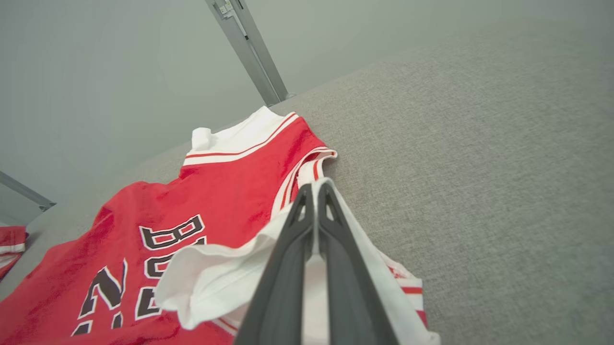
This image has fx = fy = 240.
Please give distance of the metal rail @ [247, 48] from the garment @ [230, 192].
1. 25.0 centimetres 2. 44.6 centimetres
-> 2
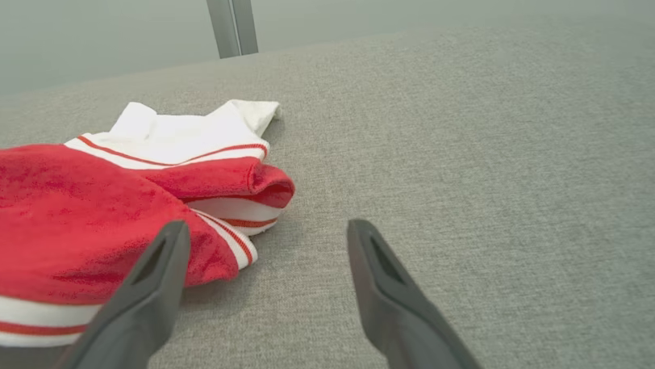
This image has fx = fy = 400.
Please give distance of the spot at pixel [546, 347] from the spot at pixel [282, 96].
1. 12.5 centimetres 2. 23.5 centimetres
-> 2
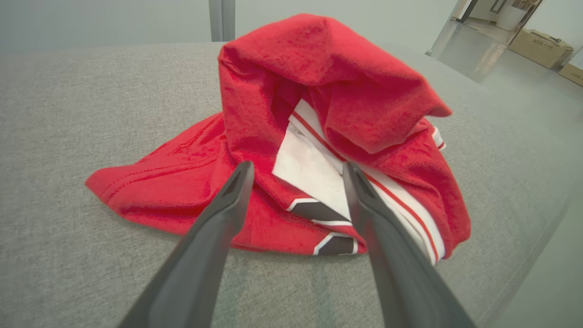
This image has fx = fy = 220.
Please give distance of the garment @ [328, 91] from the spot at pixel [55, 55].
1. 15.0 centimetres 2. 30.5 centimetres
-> 2
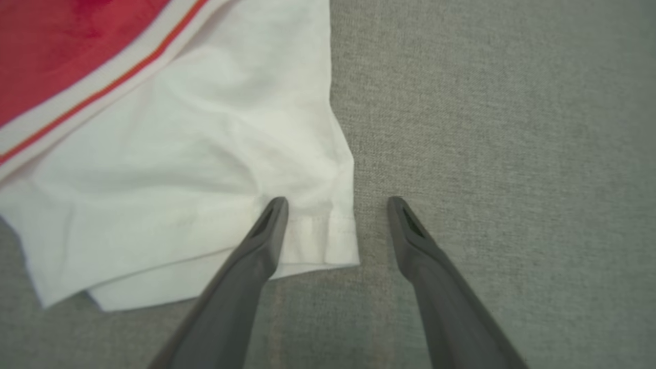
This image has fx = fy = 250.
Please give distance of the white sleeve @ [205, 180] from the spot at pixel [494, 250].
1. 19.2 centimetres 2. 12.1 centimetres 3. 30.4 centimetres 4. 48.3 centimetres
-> 2
